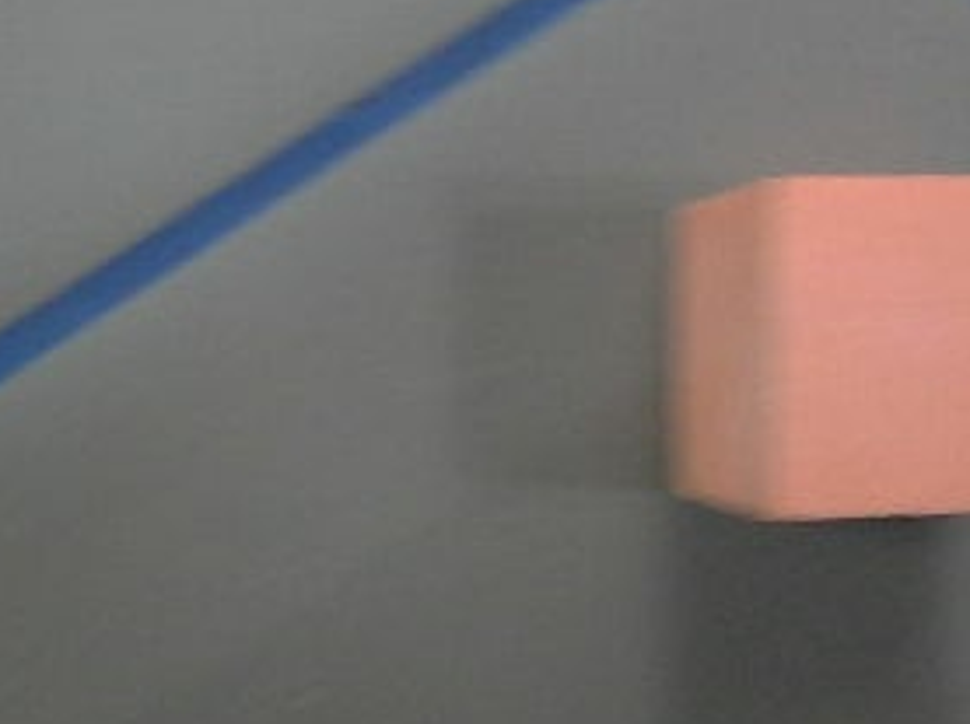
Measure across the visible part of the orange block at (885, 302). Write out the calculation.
True size ≈ 5.8 cm
Endpoints: (885, 176), (885, 515)
Apparent size = 515 − 176 = 339 px
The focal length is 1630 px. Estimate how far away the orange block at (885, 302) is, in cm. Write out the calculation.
Depth = focal length × true size / apparent size = 1630 × 5.8 / 339 = 27.9 cm
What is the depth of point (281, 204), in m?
0.322
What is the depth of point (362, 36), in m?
0.325
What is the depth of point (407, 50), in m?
0.326
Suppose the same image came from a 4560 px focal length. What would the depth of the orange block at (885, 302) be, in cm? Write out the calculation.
Depth = focal length × true size / apparent size = 4560 × 5.8 / 339 = 78.0 cm
